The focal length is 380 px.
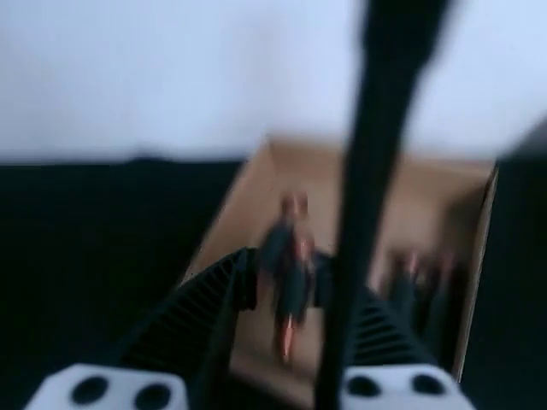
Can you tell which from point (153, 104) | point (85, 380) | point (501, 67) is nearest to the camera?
point (85, 380)

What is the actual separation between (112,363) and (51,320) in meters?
0.252

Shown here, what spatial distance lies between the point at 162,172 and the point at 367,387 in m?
0.310

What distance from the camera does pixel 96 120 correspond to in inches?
13.22

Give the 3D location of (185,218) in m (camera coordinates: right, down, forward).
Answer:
(-0.081, 0.011, 0.315)

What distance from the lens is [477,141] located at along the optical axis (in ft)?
0.886

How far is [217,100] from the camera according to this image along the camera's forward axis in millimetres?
294

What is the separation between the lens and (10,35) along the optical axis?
27.1cm

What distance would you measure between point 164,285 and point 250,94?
153mm

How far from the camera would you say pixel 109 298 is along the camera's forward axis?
0.284 m

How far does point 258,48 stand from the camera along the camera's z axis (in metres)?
0.251

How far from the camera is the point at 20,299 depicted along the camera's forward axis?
305 millimetres

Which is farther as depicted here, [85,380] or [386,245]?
[386,245]

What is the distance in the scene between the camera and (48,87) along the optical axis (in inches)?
12.24

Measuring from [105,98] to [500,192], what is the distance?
0.304m

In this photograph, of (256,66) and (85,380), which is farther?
(256,66)

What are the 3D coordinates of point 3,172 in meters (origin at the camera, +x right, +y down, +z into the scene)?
(-0.303, -0.035, 0.416)
